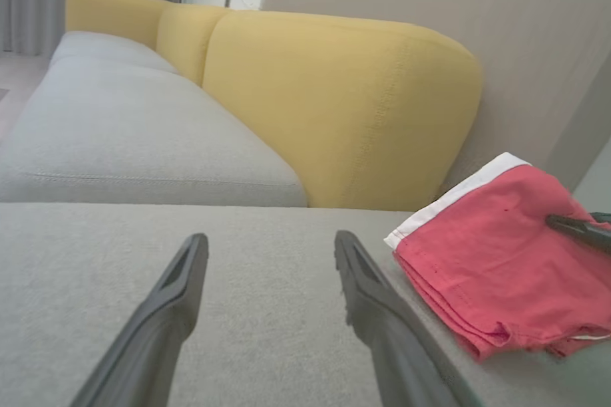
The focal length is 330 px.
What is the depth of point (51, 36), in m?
2.84
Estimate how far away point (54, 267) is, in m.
0.25
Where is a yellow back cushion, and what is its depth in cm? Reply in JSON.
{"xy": [341, 100], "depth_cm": 66.7}
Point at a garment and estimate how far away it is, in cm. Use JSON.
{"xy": [496, 260], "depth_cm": 28.5}
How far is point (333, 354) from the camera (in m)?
0.24
